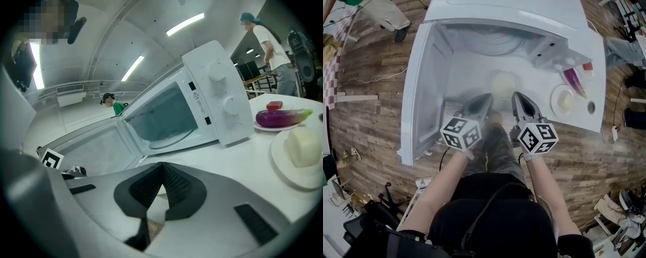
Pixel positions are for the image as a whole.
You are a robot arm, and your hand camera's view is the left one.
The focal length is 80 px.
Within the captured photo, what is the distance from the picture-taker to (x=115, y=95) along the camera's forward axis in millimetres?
3053

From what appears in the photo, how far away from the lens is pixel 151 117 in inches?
20.71

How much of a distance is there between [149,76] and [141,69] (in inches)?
37.65

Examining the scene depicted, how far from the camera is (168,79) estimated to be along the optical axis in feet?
0.636

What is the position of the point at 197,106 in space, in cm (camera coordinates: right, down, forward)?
(9.3, -5.3, 19.0)

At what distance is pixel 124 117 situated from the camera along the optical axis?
324mm

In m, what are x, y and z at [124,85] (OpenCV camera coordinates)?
(-1.950, -2.030, 3.327)

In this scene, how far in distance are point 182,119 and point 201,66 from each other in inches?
14.34

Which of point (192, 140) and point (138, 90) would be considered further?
point (138, 90)

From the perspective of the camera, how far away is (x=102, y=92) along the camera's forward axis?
2.404 meters

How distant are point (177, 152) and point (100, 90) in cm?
358.6

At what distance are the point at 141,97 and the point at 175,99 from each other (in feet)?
0.866

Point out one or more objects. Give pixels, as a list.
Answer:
- glass turntable [168,139]

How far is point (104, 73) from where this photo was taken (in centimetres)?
219.9

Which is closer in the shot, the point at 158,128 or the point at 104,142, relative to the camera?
the point at 104,142

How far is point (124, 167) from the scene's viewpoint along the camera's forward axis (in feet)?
0.872

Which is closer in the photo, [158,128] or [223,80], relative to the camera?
[223,80]

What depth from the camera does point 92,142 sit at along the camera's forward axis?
0.689 feet
